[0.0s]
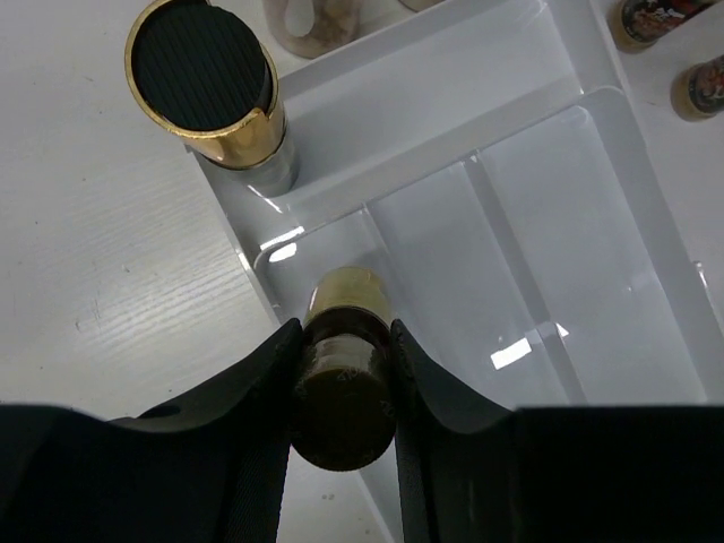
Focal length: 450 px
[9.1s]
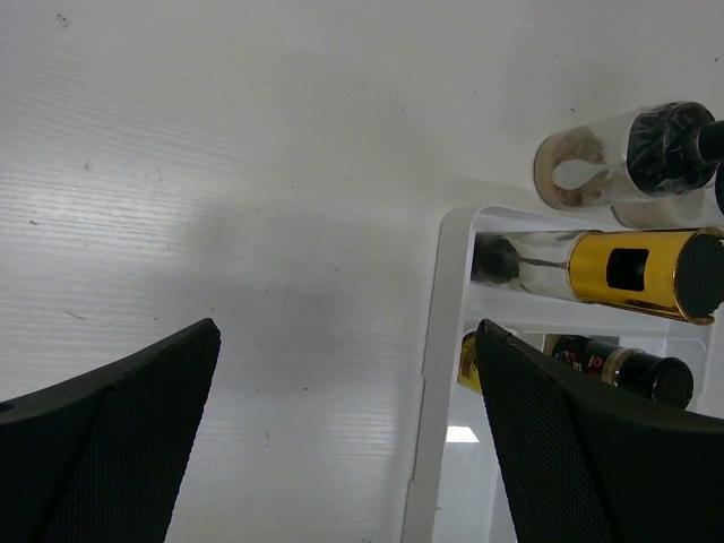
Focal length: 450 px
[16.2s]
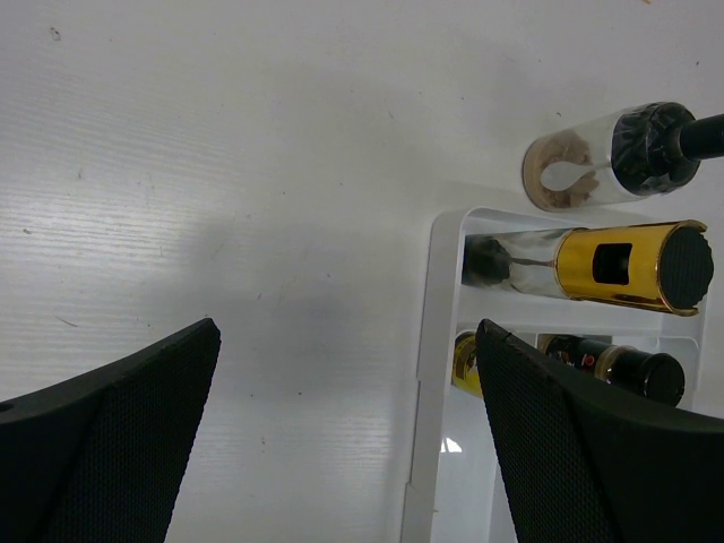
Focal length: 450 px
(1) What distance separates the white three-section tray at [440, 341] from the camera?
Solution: About 31.9cm.
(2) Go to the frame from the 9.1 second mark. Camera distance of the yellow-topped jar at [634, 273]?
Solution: About 20.3cm.
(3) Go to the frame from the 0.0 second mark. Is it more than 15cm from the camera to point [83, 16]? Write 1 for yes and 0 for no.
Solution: 1
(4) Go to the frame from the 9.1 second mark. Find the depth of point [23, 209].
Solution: About 25.0cm.
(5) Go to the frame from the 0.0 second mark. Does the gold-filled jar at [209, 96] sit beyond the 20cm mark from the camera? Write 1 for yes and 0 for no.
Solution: 0
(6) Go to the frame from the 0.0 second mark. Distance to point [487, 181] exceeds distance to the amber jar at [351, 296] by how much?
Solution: About 16.2cm.
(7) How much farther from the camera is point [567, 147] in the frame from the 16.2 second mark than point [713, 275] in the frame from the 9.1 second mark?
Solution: 13.6cm.
